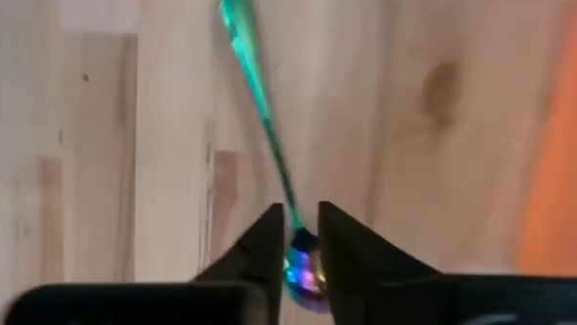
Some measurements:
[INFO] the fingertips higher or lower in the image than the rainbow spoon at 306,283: higher
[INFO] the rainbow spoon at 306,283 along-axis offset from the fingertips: 4.0 cm
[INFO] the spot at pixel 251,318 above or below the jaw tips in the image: below
